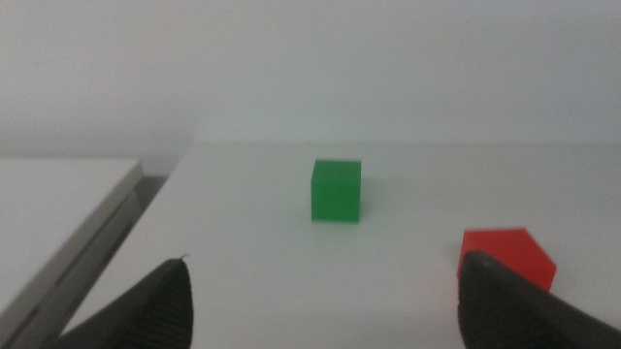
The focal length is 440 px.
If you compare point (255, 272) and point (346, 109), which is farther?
point (346, 109)

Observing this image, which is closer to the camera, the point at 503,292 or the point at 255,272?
the point at 503,292

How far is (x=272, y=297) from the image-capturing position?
0.376 meters

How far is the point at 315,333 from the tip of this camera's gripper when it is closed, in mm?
238

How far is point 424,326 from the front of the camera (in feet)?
1.130

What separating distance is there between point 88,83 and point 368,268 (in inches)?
19.19

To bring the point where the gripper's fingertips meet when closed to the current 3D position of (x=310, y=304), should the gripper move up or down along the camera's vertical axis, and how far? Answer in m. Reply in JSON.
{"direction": "down", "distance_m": 0.078}

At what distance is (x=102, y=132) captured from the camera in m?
0.672

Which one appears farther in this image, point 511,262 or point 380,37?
point 380,37

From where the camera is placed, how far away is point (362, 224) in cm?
47.1

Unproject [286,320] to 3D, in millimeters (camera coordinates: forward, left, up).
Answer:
(352, 19, -117)

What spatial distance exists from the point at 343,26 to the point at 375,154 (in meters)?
0.180

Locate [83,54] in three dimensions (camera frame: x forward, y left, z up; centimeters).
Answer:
(61.5, 31.4, 16.7)

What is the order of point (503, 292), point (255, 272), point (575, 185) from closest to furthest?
point (503, 292), point (255, 272), point (575, 185)

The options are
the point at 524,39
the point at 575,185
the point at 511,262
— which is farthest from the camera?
the point at 524,39

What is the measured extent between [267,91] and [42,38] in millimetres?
315

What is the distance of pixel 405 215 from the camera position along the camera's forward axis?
487 millimetres

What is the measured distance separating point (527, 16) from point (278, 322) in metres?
0.491

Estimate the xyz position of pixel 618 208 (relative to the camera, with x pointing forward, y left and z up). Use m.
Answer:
(0.494, -0.346, -0.038)

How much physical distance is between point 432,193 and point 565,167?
199 millimetres

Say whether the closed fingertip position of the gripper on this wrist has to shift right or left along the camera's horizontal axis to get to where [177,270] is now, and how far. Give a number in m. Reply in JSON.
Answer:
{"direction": "left", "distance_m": 0.037}

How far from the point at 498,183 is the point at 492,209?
65 millimetres

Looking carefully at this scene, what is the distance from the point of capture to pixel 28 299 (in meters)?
0.386

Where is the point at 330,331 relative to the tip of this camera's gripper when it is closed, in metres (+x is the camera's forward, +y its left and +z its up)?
(0.222, -0.012, -0.090)

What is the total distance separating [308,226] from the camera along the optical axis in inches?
18.50

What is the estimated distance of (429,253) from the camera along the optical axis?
0.426 m

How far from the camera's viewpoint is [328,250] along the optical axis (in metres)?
0.432
